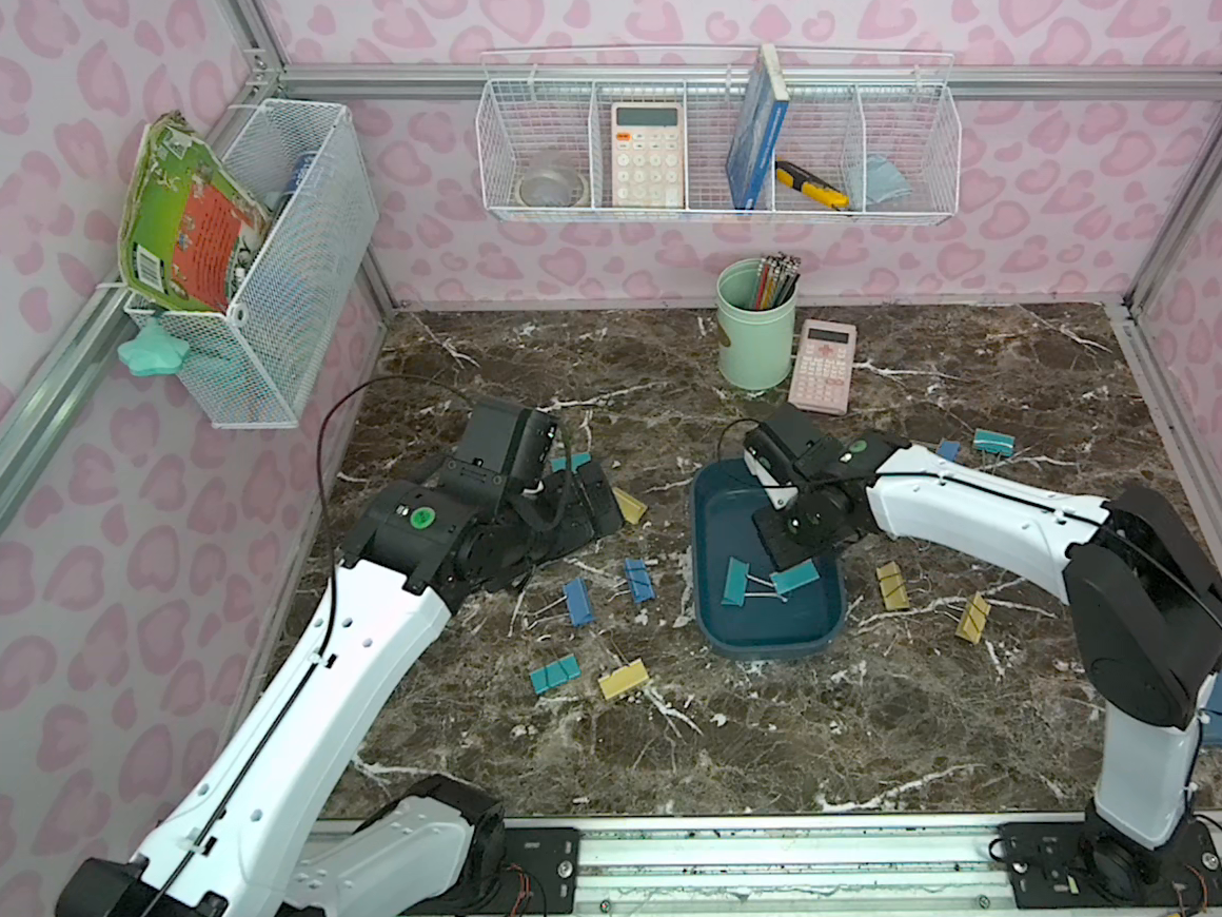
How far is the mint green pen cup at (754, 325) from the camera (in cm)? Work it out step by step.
Physical size ≈ 10.6 cm
Opposite edges: (714, 325), (794, 325)
Size in the image = 794 - 714 = 80 px
Focal length ≈ 790 px
Distance from the camera = focal length * physical size / size in the image = 790 * 10.6 / 80 = 104.7 cm
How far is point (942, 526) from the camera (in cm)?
59.9
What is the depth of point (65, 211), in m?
0.685
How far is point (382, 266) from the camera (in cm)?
121.2
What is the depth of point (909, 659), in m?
0.879
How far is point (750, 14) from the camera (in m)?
0.937
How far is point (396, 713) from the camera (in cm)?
85.1
